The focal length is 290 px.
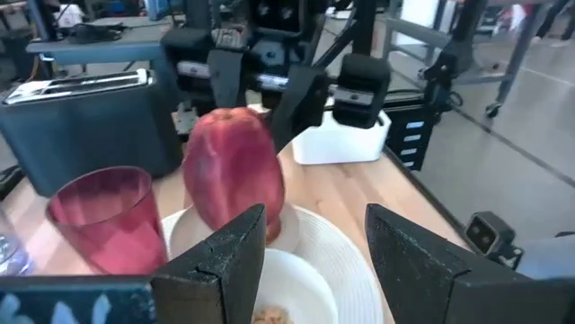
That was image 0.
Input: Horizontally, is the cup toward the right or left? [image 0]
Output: Left
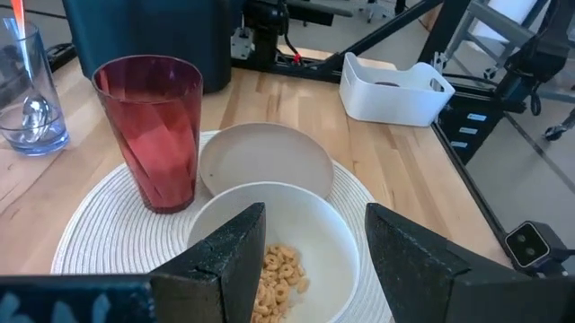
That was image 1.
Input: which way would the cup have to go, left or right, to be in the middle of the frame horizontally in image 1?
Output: Right
